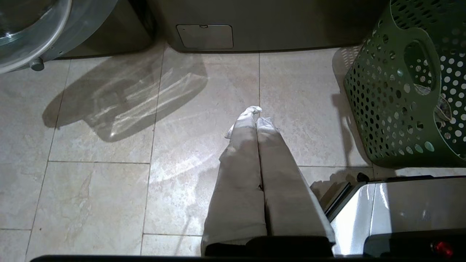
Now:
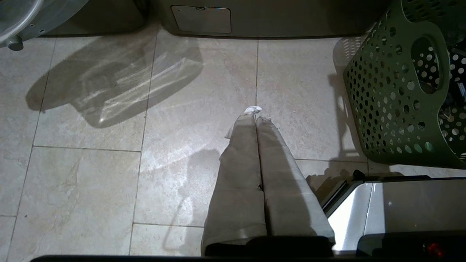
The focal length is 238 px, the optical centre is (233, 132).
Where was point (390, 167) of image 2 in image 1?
[396, 171]
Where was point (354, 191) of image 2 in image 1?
[358, 192]
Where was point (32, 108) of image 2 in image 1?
[48, 125]
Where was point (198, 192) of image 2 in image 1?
[205, 201]
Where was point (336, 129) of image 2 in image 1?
[339, 135]
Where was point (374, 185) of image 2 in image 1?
[377, 186]
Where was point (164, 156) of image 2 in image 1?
[172, 167]
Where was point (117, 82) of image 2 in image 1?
[126, 98]
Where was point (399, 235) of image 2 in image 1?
[406, 235]
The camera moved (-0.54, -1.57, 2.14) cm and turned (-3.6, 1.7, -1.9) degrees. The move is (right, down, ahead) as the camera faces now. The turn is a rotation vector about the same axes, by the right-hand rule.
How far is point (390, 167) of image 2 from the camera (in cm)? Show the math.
Match in image 1: (396, 171)
Lens distortion: small
With the camera's turn undone = (396, 171) rotated by (3.6, -1.7, 1.9) degrees = (383, 160)
Parallax in x = 383 - 390 = -7 px, too small to triangulate
Depth by eye: about 68.6 cm
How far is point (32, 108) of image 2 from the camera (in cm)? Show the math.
Match in image 1: (48, 125)
Lens distortion: small
With the camera's turn undone = (48, 125) rotated by (3.6, -1.7, 1.9) degrees = (36, 103)
Parallax in y = 103 - 108 = -5 px, too small to triangulate
Depth by eye: about 73.4 cm
